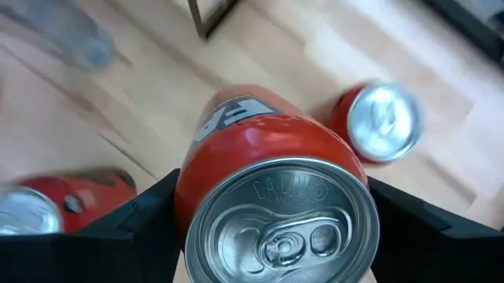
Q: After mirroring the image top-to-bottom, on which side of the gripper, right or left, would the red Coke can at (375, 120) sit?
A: Right.
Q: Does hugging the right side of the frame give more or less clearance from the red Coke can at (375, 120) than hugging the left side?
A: Less.
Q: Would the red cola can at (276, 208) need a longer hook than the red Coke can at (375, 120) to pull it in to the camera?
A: No.
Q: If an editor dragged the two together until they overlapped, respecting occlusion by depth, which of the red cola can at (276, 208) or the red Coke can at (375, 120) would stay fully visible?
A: The red cola can.
